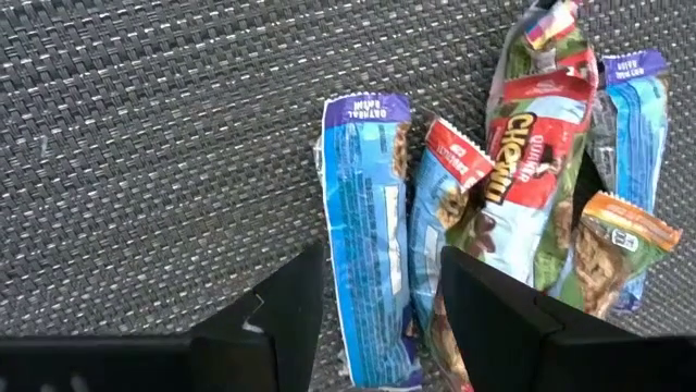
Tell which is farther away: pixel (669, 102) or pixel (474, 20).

Pixel (669, 102).

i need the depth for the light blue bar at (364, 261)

About 13.0 cm.

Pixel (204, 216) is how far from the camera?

About 13.3 cm.

